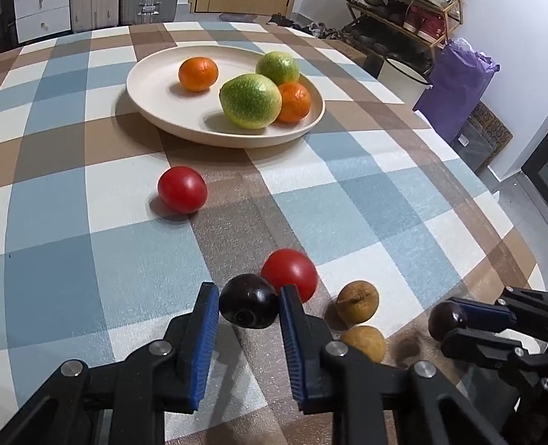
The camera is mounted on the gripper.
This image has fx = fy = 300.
- viewer distance to point (498, 251): 26.4 cm.
- point (419, 250) camera depth: 22.7 cm.
- d(point (260, 420), point (122, 181)): 17.8 cm.
- point (252, 254) observed depth: 18.4 cm.
- distance from camera to point (260, 420): 12.4 cm.
- viewer distance to point (260, 441): 11.7 cm.
- est. distance point (498, 251) to point (252, 254): 28.4 cm.
- camera depth of point (122, 181): 18.9 cm.
